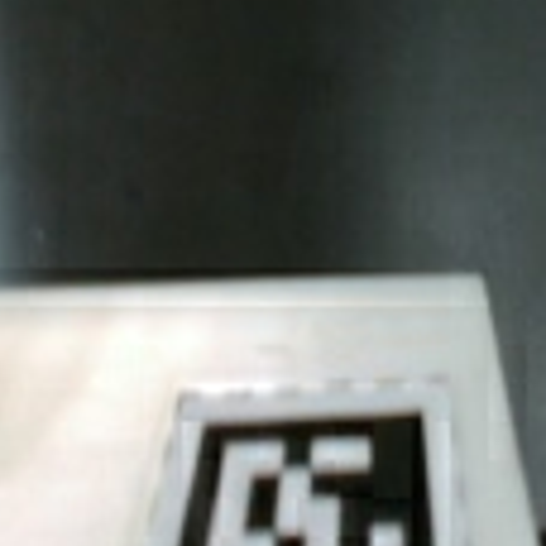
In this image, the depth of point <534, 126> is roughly 0.129 m.
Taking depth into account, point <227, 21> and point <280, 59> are 0.010 m apart.
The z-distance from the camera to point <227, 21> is 0.129 m.
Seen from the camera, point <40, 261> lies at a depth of 0.143 m.
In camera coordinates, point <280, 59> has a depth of 0.130 m.
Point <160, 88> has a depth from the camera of 0.133 m.
